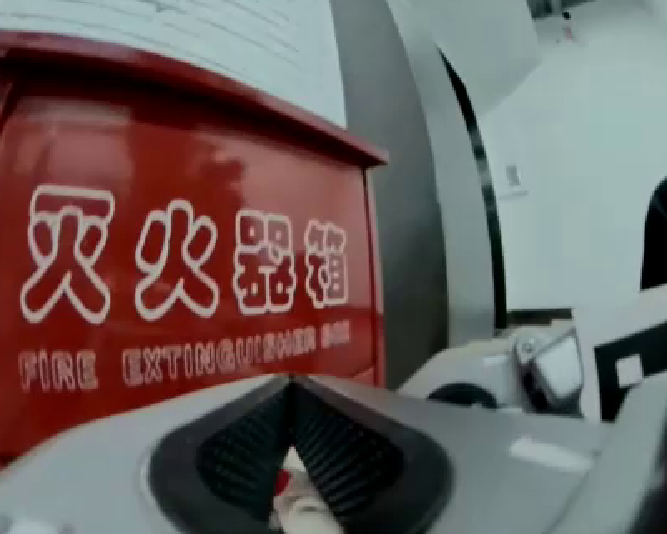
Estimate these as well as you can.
[request] For this image, determine the depth of the spot at <340, 443>. Measure in mm.
[reply] approx. 76 mm
[request] Depth-wise, the spot at <198, 386> or the spot at <443, 308>: which comes first?
[reply] the spot at <198, 386>
[request] Say the depth of the spot at <395, 110>. Measure in mm.
[reply] approx. 508 mm
[request] Give the depth of the spot at <142, 331> relative to the camera. Measure in mm.
[reply] approx. 105 mm
[request] Looking at this photo, what's the depth of the spot at <230, 145>? Measure in mm.
[reply] approx. 154 mm
[request] Judging from the image, how far is the spot at <443, 308> from the spot at <340, 443>? Measure in mm.
[reply] approx. 413 mm
[request] Are the camera and the spot at <255, 207> separated by more than 400 mm? Reply YES or NO.
[reply] NO
[request] Quick check: how far is the spot at <230, 145> from the spot at <255, 207>? Measure in mm.
[reply] approx. 49 mm
